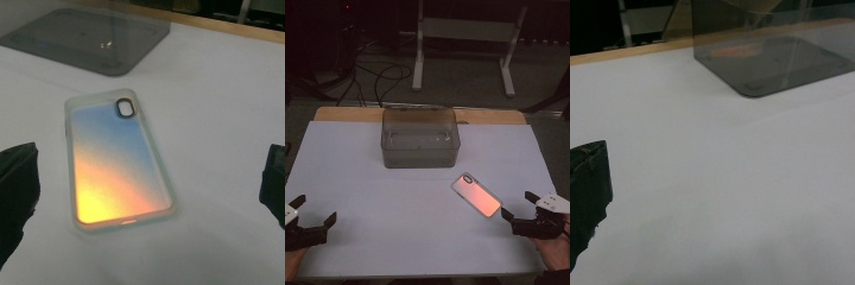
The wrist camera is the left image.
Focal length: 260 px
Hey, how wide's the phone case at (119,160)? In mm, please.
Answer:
~75 mm
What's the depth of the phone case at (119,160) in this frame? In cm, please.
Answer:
~21.9 cm
